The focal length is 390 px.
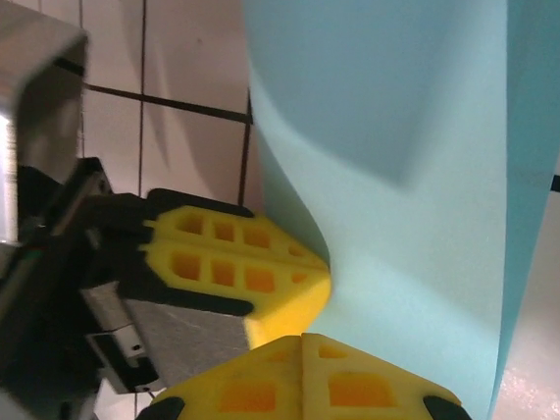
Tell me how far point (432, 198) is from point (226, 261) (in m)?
0.067

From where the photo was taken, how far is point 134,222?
5.02 inches

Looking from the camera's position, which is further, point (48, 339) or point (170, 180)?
point (170, 180)

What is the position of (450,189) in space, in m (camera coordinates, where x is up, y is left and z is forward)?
(0.006, -0.049, 0.109)

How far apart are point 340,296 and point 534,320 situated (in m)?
0.062

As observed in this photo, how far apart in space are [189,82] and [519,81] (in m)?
0.150

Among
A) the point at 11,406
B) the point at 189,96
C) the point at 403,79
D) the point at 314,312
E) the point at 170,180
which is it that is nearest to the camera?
the point at 11,406

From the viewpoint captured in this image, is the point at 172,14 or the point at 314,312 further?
the point at 172,14

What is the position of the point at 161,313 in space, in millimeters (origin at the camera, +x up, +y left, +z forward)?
(-29, 33, 108)

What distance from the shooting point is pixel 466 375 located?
0.112 m

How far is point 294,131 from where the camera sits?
5.90 inches

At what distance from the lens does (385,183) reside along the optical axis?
12.4cm

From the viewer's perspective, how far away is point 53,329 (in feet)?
0.339

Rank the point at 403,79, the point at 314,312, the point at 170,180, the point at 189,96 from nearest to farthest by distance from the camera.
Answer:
the point at 403,79 → the point at 314,312 → the point at 189,96 → the point at 170,180

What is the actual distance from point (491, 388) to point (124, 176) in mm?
240

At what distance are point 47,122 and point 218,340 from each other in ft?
0.243

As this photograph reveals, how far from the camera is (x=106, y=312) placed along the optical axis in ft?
0.374

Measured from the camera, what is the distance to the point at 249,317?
0.366ft

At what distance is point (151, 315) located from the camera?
109mm

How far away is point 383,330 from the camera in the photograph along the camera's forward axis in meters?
0.131

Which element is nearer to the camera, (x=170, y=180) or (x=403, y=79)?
(x=403, y=79)

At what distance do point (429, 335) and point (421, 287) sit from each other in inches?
0.60

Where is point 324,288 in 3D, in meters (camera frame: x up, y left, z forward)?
(-0.028, -0.016, 0.137)
